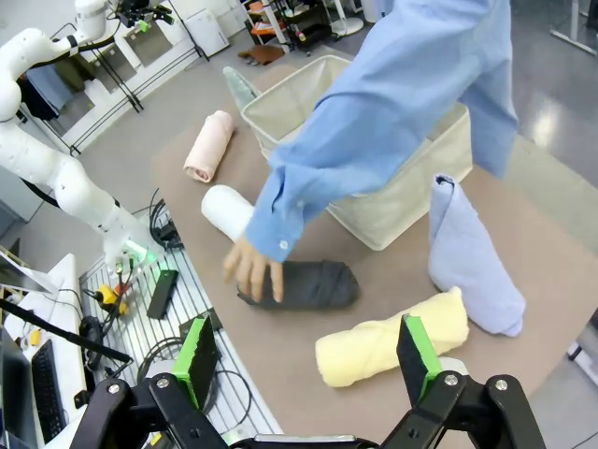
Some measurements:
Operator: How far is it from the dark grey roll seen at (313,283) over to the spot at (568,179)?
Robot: About 1.717 m, straight-line.
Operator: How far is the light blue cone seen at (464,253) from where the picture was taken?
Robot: The camera is 0.424 m from the light blue cone seen at (464,253).
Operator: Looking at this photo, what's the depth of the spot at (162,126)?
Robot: Around 3.018 m.
